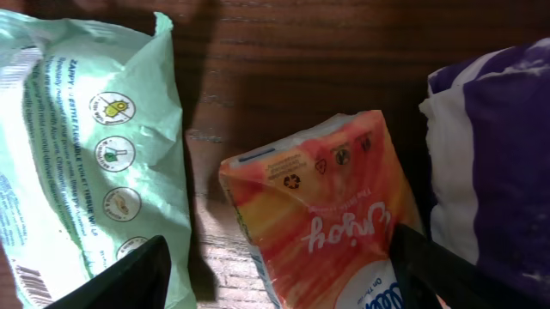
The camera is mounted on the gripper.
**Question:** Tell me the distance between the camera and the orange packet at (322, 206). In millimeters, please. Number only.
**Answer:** 79

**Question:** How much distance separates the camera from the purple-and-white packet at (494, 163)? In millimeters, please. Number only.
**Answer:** 66

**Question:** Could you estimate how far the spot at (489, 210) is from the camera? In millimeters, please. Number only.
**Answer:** 68

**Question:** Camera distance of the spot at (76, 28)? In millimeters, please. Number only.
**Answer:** 91

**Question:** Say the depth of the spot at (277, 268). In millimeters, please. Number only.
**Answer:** 78

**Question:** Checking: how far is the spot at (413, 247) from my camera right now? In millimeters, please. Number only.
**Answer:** 81

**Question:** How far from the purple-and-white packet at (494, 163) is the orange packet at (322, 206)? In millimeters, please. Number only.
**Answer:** 43

